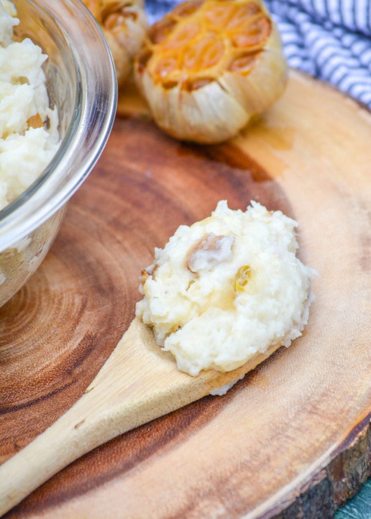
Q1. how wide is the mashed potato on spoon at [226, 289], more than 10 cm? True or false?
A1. false

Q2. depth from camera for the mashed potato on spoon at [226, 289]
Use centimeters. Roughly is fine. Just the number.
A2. 31

